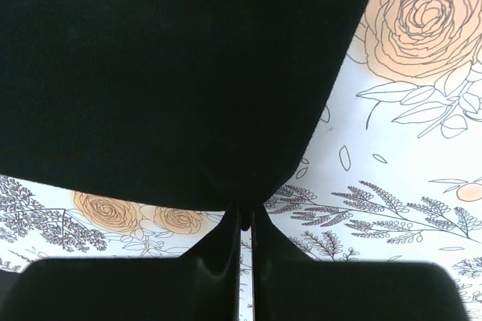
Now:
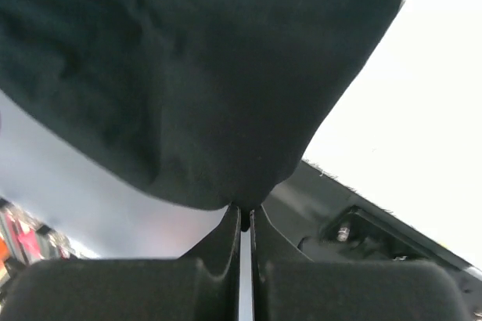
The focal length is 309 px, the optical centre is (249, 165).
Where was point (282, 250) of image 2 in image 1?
on the gripper
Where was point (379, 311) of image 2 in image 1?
on the gripper
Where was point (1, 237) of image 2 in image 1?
out of view
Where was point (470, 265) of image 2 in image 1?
out of view
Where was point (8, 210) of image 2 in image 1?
out of view
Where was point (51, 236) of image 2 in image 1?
out of view
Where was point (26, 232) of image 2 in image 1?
out of view
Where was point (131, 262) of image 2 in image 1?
on the gripper
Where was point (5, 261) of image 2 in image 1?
out of view
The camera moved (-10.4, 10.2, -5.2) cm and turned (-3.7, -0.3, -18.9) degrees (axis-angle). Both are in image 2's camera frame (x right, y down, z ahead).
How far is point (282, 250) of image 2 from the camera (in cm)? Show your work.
Same point in image 1: it moves with the camera, so can't triangulate
Depth: about 8.6 cm
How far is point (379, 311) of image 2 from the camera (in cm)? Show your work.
Same point in image 1: it moves with the camera, so can't triangulate
Depth: about 3.0 cm
